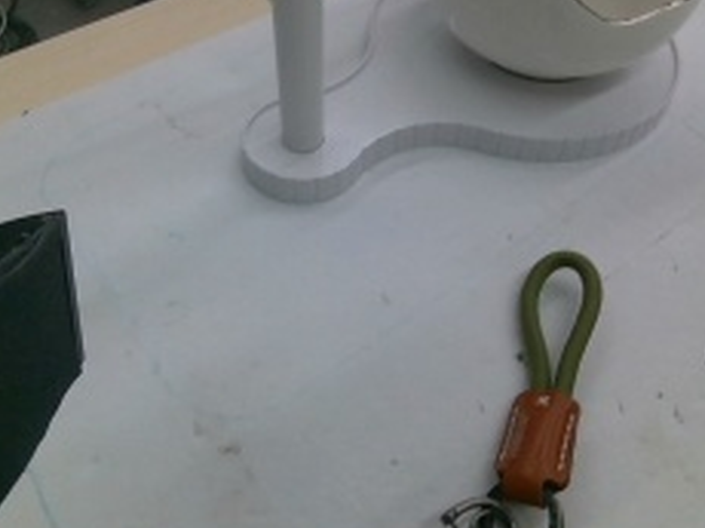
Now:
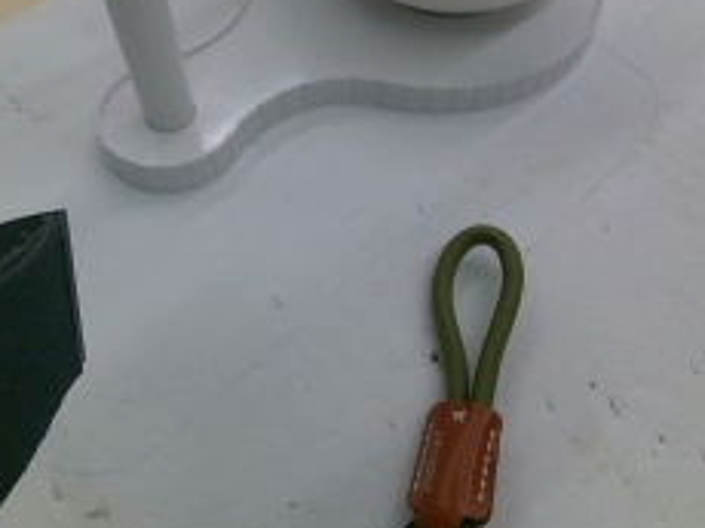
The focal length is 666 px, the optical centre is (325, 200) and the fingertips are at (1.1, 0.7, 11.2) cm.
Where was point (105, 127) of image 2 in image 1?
[250, 144]
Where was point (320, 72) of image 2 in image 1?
[430, 116]
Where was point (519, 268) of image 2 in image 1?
[598, 288]
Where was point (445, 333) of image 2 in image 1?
[531, 336]
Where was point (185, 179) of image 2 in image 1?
[313, 193]
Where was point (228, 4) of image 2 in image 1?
[352, 56]
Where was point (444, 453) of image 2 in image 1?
[530, 428]
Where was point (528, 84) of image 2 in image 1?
[609, 142]
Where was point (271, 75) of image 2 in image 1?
[388, 115]
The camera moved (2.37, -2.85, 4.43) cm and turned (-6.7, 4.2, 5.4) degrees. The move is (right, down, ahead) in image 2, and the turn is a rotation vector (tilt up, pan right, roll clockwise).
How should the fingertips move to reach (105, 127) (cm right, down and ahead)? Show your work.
In image 1: (250, 144)
Lens distortion: small
With the camera's turn undone = (250, 144) rotated by (6.7, -4.2, -5.4) degrees = (190, 73)
Parallax in x = 190 - 105 = 85 px
Pixels from centre = 190 - 325 = -135 px
Depth = (focal length * move right - pixels from centre * move ahead) / parallax = (666 * 2.37 - (-135) * 4.43) / 85 = (1578.42 - (-598.05)) / 85 = 2176.47 / 85 = 25.6 cm
Right of the camera = (x - centre x) * depth / focal length = (105 - 325) * 25.6 / 666 = -8.5 cm
Down from the camera = (y - centre y) * depth / focal length = (127 - 200) * 25.6 / 666 = -2.8 cm
Offset = (right, down, depth) - fingertips = (-8.5, -2.8, 25.6) - (1.1, 0.7, 11.2) = (-9.6, -3.5, 14.4) cm
Would the fingertips close on that exact spot? no
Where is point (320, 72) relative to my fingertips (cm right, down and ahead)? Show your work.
In image 1: (430, 116)
Lens distortion: small
With the camera's turn undone = (430, 116) rotated by (6.7, -4.2, -5.4) degrees = (370, 29)
Parallax in x = 370 - 320 = 50 px
Pixels from centre = 370 - 325 = 45 px
Depth = (focal length * move right - pixels from centre * move ahead) / parallax = (666 * 2.37 - 45 * 4.43) / 50 = (1578.42 - 199.35) / 50 = 1379.07 / 50 = 27.6 cm
Right of the camera = (x - centre x) * depth / focal length = (320 - 325) * 27.6 / 666 = -0.2 cm
Down from the camera = (y - centre y) * depth / focal length = (72 - 200) * 27.6 / 666 = -5.3 cm
Offset = (right, down, depth) - fingertips = (-0.2, -5.3, 27.6) - (1.1, 0.7, 11.2) = (-1.3, -6.0, 16.4) cm
Would the fingertips close on that exact spot? no
